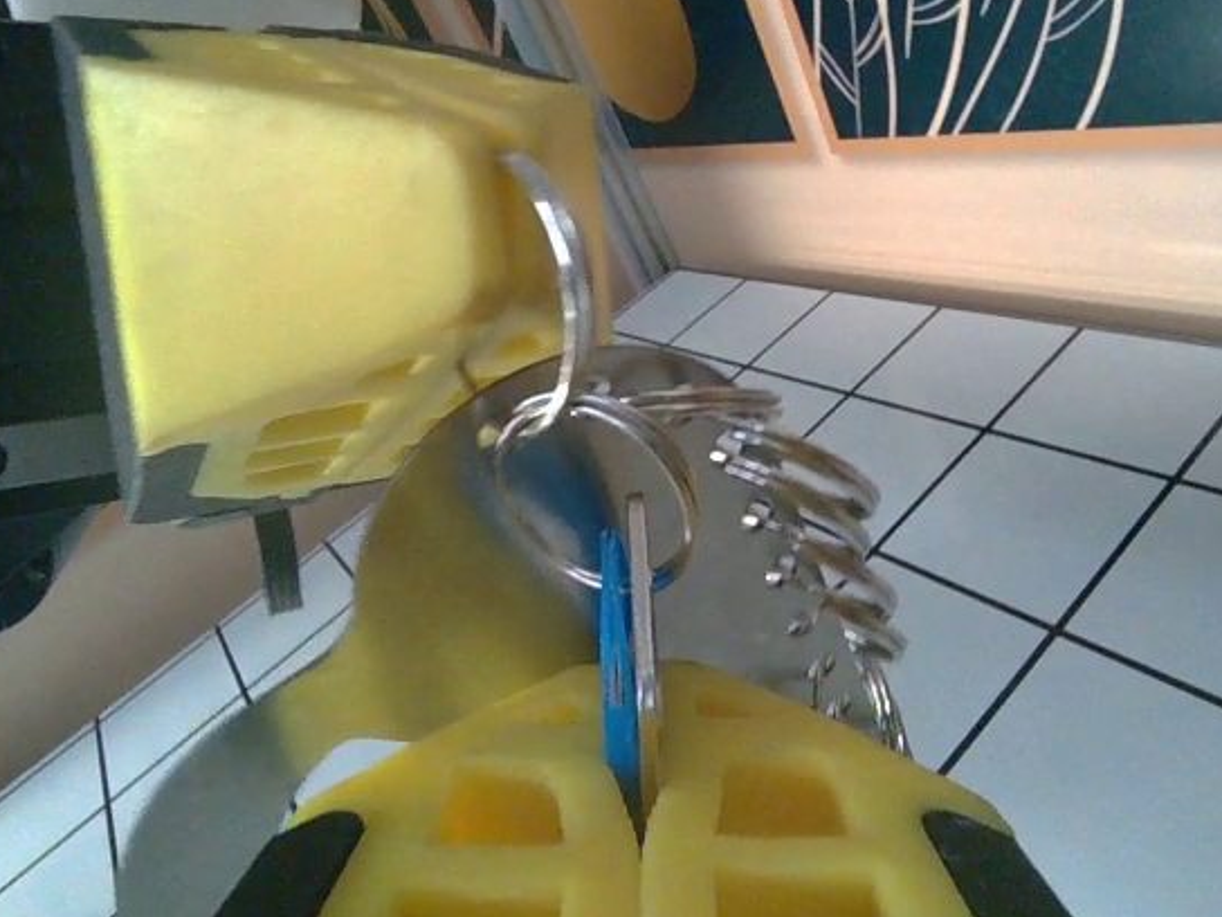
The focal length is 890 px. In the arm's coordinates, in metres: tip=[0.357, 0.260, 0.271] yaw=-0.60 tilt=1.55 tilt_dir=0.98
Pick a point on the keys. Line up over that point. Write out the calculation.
Keys: pixel (621, 630)
Going straight down, the gripper lands at: (639, 719)
Error right in the picture ≈ 0.006 m (as if seen from straight overhead; perspective puts the point's pixel left of the landing spot)
Error up in the picture ≈ -0.008 m (as if seen from straight overhead; perspective puts the point's pixel above the landing spot)
Picture right, in the arm's axes = (cos(yaw), sin(yaw)) = (cos(-0.60), sin(-0.60)) = (0.825, -0.565)
Picture up, in the arm's axes = (-sin(yaw), cos(yaw)) = (0.565, 0.825)
Move = error right · picture right + error up · picture up = 0.006 · (0.825, -0.565) + (-0.008) · (0.565, 0.825) = (0.000, -0.010) m
New position = tip + move = (0.357, 0.260) + (0.000, -0.010) = (0.357, 0.250) m
Length of the move = √(0.000² + (-0.010)²) = 0.010 m
Lined up before the move (within 0.02 m)? 0.010 < 0.02, so yes
